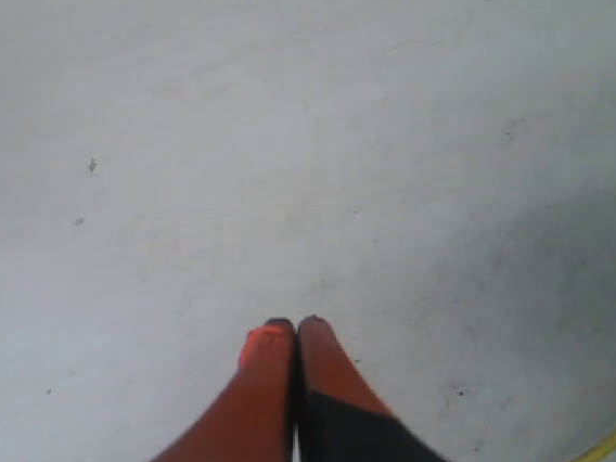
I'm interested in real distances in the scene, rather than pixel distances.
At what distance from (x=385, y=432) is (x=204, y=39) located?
0.22 metres

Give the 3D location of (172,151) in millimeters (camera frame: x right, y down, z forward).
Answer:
(-63, -37, 246)

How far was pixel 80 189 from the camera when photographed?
0.24 m

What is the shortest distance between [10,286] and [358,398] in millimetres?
206

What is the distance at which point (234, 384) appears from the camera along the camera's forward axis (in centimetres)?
8.7

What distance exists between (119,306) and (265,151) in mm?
96

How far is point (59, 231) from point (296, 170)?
111 millimetres

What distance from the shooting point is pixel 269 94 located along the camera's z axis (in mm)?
251

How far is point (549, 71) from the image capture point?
257 mm

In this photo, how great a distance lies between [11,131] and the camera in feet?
0.80

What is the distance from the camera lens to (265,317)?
0.24 m

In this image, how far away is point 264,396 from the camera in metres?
0.08

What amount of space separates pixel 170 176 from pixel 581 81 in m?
0.20

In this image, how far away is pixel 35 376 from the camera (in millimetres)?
232

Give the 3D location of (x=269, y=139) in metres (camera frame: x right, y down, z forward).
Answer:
(-0.018, -0.043, 0.248)

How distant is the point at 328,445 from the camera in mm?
71

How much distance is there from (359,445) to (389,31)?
22.5cm

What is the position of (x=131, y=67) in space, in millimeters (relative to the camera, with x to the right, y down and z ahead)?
(-83, -77, 249)
